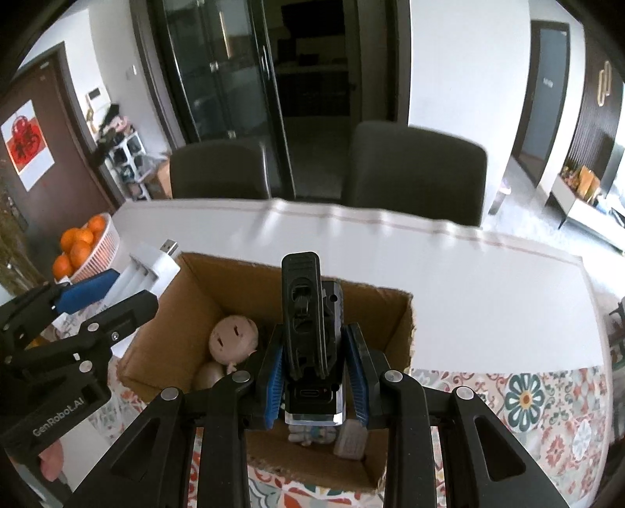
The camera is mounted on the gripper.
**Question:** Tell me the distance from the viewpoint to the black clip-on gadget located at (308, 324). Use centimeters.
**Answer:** It's about 9.2cm away.

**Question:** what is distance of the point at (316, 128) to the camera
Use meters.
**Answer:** Its depth is about 2.533m.

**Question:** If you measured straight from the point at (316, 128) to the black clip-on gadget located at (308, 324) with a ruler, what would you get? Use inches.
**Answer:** Roughly 117.1in.

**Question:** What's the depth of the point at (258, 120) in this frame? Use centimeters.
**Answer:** It's about 127.5cm away.

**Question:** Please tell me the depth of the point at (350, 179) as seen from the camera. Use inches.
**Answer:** About 24.2in.

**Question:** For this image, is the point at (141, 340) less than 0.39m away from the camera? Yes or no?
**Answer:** yes

